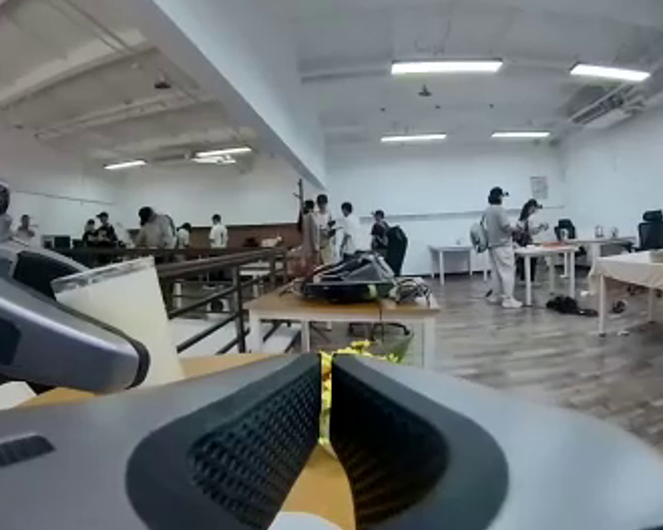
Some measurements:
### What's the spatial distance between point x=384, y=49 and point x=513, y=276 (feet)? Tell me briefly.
My estimate is 11.4 ft.

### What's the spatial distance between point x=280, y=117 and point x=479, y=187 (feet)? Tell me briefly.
My estimate is 14.4 ft.

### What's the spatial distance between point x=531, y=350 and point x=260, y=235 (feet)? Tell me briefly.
My estimate is 14.8 ft.

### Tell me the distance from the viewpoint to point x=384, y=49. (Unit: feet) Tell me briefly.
Roughly 10.6 ft.

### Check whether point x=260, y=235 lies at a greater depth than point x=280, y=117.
yep

